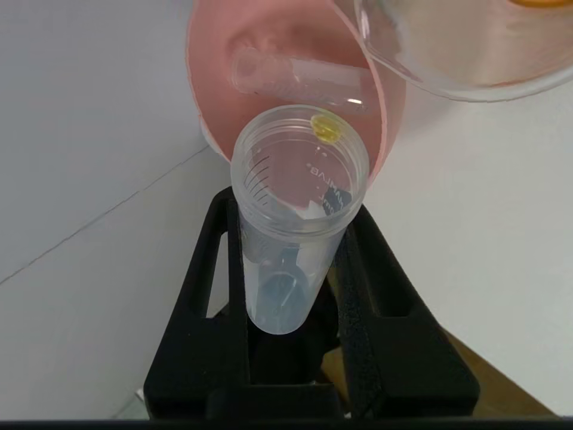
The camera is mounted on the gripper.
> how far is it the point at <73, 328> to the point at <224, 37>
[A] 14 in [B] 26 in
A
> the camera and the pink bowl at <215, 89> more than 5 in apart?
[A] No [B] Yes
B
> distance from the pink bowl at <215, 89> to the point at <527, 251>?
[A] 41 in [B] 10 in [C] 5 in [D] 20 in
B
